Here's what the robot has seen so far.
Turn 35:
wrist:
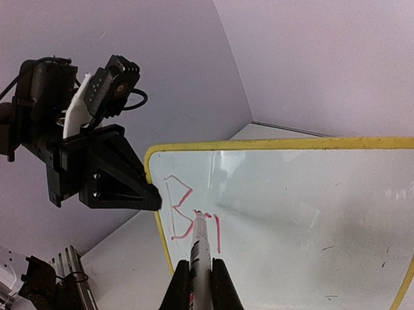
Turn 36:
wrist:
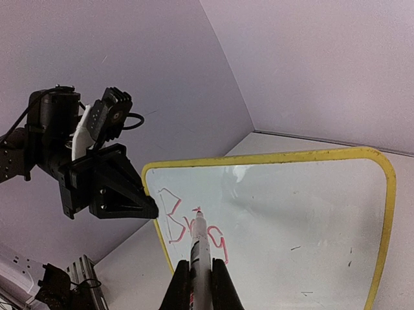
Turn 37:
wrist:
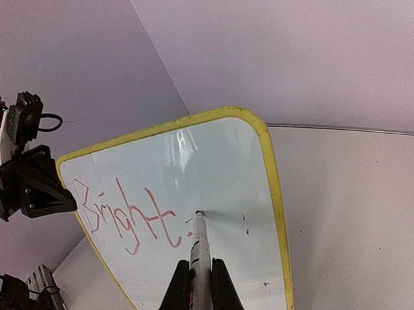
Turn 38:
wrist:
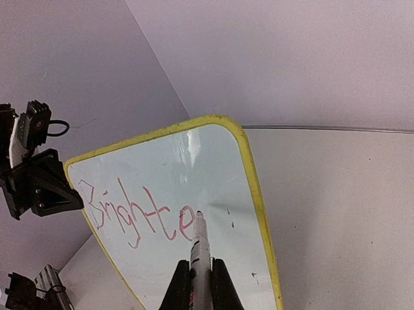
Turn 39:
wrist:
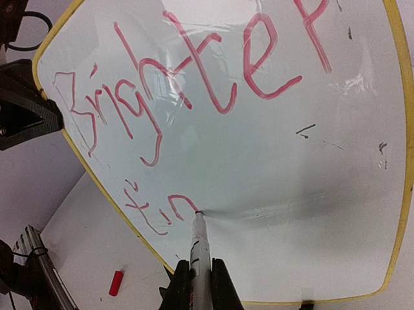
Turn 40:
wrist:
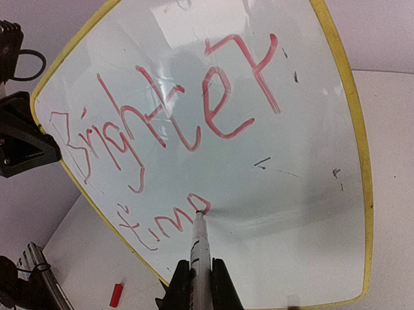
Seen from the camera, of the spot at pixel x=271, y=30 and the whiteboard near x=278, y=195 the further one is the whiteboard near x=278, y=195.
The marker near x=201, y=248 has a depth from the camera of 106 millimeters.
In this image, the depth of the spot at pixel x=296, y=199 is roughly 117 millimeters.
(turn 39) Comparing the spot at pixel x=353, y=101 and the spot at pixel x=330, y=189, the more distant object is the spot at pixel x=330, y=189.
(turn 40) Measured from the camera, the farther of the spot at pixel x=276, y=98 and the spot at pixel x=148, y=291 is the spot at pixel x=148, y=291.
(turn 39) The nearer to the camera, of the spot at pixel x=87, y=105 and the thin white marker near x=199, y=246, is the thin white marker near x=199, y=246.
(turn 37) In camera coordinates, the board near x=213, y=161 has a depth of 135 millimeters.
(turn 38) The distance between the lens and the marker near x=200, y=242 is 110 millimeters.
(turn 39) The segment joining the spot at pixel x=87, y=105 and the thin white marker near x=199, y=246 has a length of 109 millimeters.
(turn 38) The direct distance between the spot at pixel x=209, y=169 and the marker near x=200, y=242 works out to 54 millimeters.
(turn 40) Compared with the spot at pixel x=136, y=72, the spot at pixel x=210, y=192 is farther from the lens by 26 millimeters.
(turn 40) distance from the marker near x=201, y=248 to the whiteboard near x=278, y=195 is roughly 52 millimeters
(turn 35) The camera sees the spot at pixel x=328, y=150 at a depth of 112 millimeters.
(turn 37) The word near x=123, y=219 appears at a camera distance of 185 millimeters.
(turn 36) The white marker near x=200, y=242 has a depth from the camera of 107 millimeters.
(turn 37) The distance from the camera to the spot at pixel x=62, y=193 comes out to 202 millimeters.
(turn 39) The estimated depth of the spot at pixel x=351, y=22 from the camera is 62 millimeters.
